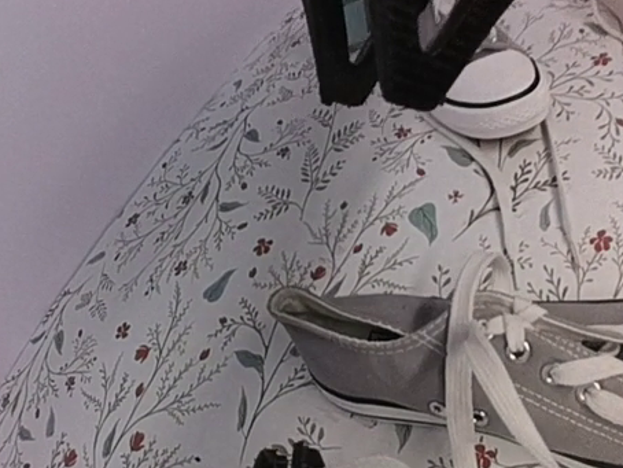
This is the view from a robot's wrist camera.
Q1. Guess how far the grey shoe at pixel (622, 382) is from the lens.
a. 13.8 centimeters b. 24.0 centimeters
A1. a. 13.8 centimeters

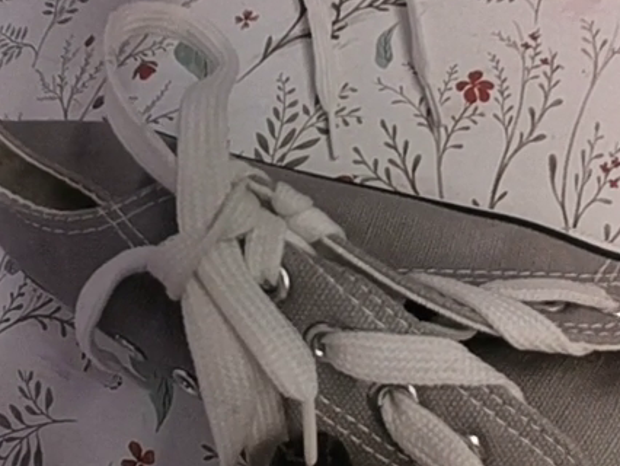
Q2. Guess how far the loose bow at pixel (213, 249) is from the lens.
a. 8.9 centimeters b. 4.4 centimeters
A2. a. 8.9 centimeters

